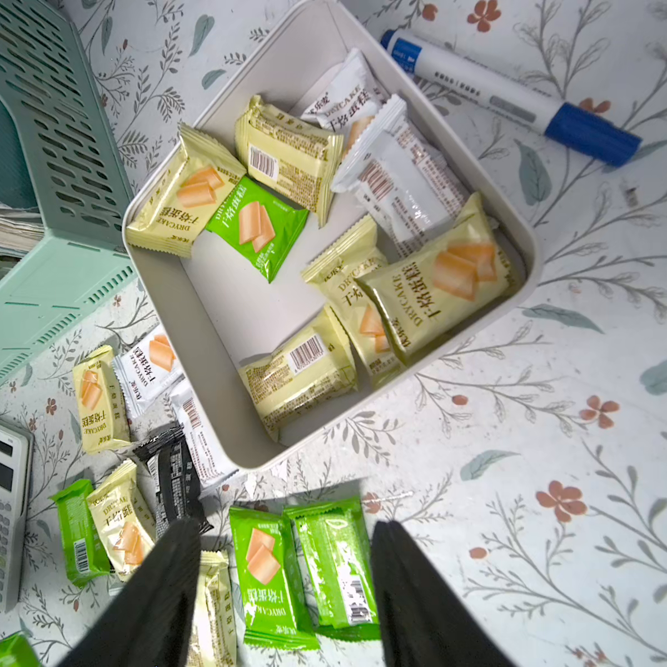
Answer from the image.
The storage box at [250, 299] is where the top yellow packet at [436, 285] has to end up. Which way does it move, left or right? Return JSON.
Answer: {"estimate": "left"}
Which way, closer to the camera or farther from it, must the storage box at [250, 299] be carried to arrive at the top yellow packet at [436, 285]? Return JSON.
Answer: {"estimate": "closer"}
